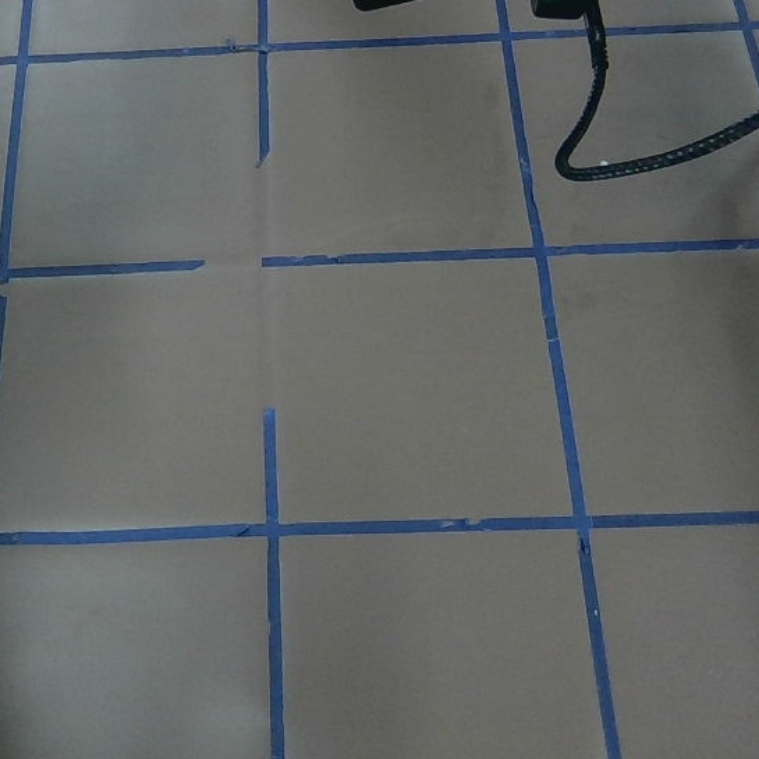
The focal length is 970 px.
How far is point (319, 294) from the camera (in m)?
0.87
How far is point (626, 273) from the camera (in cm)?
86.2
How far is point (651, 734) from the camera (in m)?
0.71
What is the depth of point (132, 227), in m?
0.91
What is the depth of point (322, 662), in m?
0.74
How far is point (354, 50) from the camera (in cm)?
97.7
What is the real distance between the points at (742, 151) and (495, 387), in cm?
33.7
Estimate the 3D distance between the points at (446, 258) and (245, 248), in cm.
18.1
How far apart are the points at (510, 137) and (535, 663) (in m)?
0.47
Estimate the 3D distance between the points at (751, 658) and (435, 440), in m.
0.28
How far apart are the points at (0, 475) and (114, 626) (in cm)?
15.9
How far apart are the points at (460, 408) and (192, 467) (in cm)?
23.0
